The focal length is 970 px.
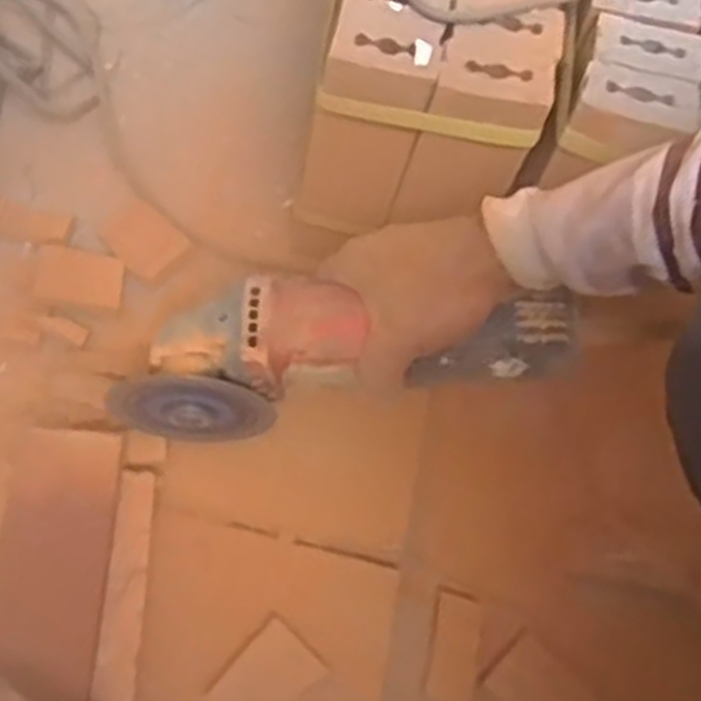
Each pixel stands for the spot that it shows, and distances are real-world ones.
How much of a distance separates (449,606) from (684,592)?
150mm

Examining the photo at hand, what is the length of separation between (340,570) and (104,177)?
33.1 centimetres

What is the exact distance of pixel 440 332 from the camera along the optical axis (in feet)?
1.713

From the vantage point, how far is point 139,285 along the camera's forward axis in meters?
0.694

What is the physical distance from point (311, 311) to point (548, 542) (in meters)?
0.233

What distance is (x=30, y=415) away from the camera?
0.658 m

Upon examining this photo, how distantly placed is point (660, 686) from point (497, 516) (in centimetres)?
13.0

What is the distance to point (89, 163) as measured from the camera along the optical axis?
2.375 feet

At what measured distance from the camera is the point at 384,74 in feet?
1.749

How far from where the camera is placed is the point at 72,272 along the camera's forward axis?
26.22 inches

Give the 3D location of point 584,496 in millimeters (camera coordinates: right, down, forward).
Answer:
(149, 91, 677)

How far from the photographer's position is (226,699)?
0.595 metres

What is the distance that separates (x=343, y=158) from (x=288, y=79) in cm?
24.6

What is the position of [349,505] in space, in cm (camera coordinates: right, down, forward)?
(-0.3, 9.8, 66.0)

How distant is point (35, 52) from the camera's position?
0.765m

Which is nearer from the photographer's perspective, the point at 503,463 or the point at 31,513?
the point at 31,513

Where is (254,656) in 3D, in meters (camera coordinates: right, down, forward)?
(-0.060, 0.179, 0.609)

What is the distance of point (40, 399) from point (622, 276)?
1.281 feet

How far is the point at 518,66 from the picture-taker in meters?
0.542
